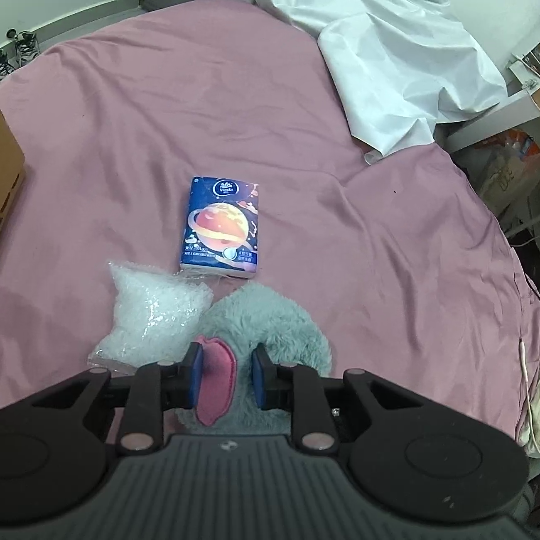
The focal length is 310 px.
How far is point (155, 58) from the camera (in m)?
0.280
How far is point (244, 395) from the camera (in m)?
0.136
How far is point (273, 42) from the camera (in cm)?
33.5
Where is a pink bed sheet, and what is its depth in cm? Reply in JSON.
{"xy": [169, 125], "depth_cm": 25.1}
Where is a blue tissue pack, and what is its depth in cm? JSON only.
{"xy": [221, 229], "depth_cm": 20.8}
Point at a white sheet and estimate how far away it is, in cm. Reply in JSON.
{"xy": [397, 62], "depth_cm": 38.7}
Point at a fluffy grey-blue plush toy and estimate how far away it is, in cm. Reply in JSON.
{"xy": [273, 324], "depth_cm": 15.0}
